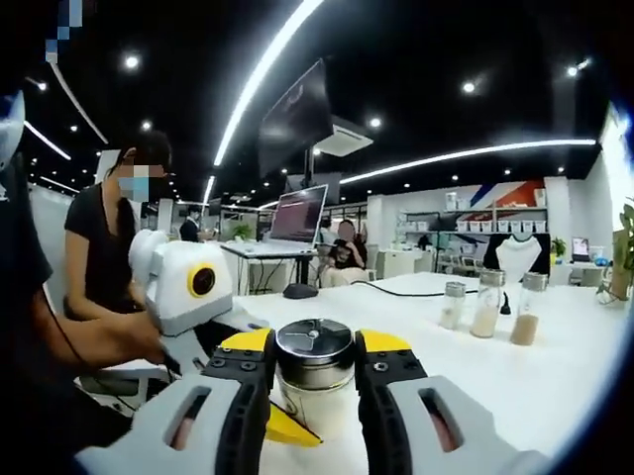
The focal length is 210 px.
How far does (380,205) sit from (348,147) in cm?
267.3

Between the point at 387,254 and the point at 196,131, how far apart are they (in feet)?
13.815

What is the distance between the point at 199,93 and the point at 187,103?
36.4 centimetres

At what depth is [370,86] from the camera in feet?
6.999

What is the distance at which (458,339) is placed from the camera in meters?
0.266

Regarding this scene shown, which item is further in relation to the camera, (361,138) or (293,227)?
(361,138)

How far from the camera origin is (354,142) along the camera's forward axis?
3.086 metres

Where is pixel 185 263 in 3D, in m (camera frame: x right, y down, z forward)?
(-0.088, 0.018, 0.122)

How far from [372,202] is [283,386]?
593.8 cm

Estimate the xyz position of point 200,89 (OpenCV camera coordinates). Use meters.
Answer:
(-1.632, -2.118, 2.086)

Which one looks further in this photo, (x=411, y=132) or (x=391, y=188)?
(x=391, y=188)

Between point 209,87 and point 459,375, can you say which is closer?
point 459,375

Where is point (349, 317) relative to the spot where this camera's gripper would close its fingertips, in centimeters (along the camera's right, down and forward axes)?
(6.1, 11.3, 29.1)

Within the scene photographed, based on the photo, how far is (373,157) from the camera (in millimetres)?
4304

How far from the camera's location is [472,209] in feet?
13.090

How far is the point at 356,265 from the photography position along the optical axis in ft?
7.574

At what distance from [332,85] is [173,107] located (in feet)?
8.346

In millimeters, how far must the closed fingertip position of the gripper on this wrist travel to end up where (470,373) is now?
224

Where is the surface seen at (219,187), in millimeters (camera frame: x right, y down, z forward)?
(-2891, -1523, 5742)

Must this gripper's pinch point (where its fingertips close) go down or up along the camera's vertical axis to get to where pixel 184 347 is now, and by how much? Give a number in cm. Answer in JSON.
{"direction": "down", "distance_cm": 2.4}

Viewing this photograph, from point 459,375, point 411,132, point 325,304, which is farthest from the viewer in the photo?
point 411,132

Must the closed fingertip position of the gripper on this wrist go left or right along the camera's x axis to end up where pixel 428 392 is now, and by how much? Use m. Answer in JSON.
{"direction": "right", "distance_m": 0.027}

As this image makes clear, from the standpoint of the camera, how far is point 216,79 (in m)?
1.953

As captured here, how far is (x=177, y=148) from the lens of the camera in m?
3.757

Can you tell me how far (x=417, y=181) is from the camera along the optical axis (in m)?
5.152

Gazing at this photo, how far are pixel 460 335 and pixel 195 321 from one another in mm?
397

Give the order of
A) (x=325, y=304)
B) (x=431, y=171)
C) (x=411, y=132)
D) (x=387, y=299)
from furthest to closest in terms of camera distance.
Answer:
1. (x=431, y=171)
2. (x=411, y=132)
3. (x=387, y=299)
4. (x=325, y=304)
